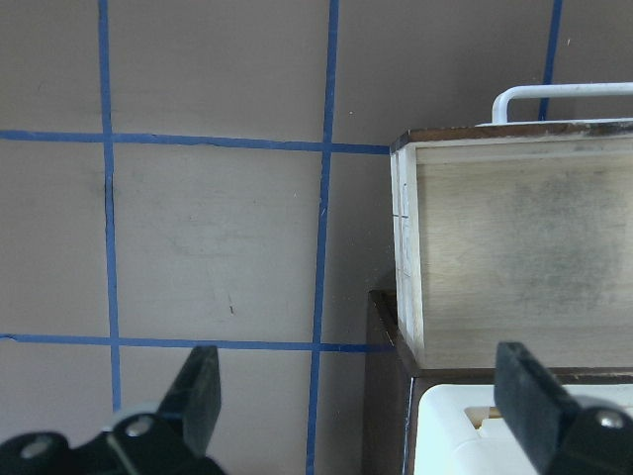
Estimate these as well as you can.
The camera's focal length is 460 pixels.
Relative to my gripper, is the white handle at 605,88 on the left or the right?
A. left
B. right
B.
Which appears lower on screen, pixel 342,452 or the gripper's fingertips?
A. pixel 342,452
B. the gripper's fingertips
A.
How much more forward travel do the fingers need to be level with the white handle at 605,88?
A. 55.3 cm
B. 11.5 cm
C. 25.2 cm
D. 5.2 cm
C.
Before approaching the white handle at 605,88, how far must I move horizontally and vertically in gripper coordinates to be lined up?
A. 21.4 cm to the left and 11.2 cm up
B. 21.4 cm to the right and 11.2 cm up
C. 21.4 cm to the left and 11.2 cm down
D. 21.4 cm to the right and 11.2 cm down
B.
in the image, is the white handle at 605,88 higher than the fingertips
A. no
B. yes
B.
